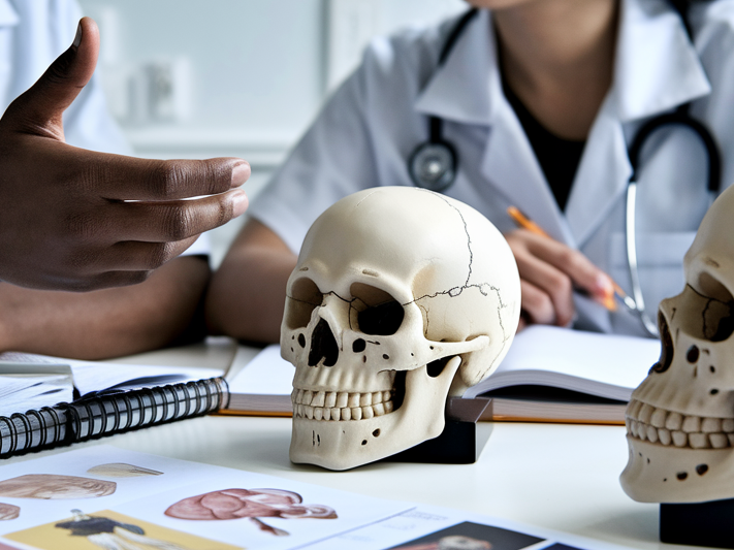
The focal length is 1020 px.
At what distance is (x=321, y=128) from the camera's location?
1498 millimetres

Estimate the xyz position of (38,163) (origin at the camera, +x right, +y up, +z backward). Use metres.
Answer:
(-0.22, 0.07, -0.65)

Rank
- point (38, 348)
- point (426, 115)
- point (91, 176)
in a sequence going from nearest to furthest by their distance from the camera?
1. point (91, 176)
2. point (38, 348)
3. point (426, 115)

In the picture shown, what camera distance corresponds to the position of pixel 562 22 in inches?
55.3

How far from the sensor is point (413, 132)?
1.48m

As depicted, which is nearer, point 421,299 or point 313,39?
point 421,299

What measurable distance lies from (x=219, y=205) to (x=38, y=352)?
48cm

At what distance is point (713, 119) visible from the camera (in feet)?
4.42

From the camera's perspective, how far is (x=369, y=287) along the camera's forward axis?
691mm

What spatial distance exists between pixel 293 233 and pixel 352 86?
0.28 m

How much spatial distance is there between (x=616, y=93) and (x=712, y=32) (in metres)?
0.17

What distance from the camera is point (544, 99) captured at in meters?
1.46

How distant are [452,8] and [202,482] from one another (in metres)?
1.72

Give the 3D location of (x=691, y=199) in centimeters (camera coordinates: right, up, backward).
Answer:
(42, 10, -135)

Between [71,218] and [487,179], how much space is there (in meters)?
0.83

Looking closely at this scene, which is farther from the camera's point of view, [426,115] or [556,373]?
[426,115]

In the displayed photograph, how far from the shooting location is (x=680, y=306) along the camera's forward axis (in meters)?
0.59

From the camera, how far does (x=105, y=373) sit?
870mm

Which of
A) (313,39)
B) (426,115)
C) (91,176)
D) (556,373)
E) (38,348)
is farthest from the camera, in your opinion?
(313,39)

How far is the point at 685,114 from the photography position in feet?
4.42

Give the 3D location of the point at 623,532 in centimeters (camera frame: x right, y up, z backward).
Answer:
(14, -14, -57)

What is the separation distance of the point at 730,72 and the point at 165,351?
0.80 m

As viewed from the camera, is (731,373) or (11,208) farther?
(11,208)
